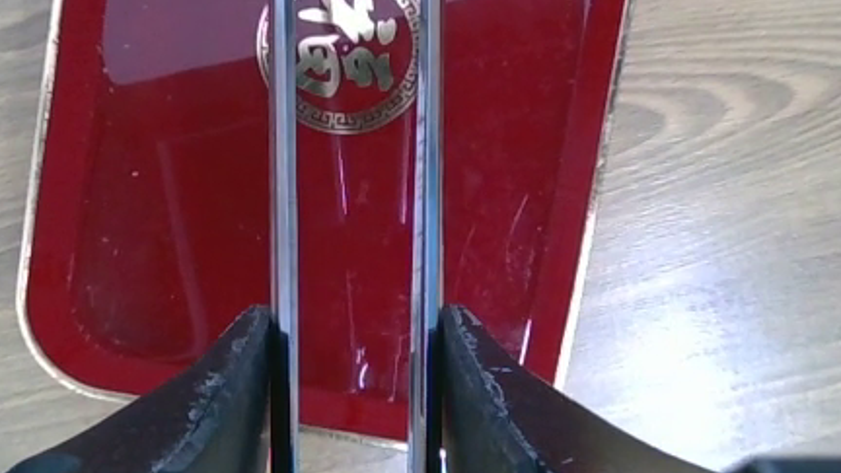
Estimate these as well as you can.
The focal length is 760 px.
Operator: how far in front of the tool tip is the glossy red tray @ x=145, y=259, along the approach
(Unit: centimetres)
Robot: 7.0 centimetres
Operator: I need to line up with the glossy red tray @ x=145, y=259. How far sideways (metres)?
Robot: left 0.069 metres
